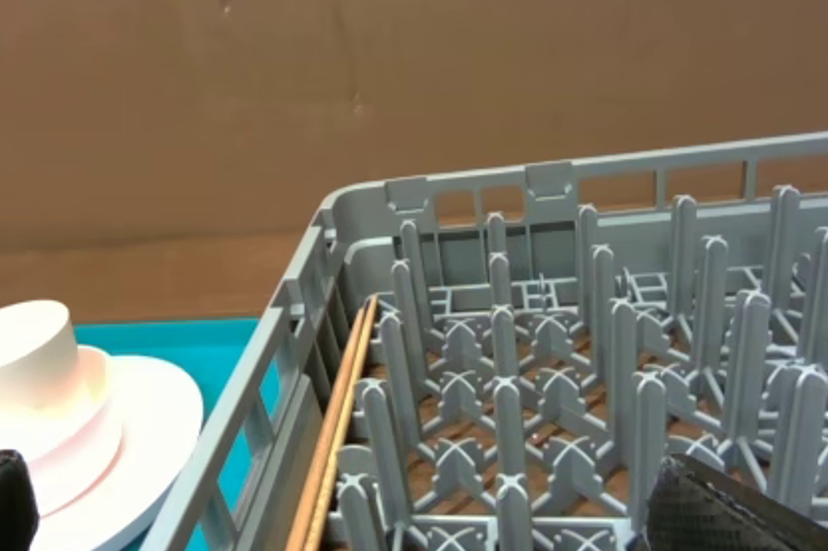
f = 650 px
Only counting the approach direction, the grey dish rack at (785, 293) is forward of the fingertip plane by 0.27 m.
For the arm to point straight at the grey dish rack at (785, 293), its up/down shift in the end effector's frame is 0.11 m down.
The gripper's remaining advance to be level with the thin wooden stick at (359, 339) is 0.29 m.
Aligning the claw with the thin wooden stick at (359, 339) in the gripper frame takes 0.01 m to the right and 0.16 m down.
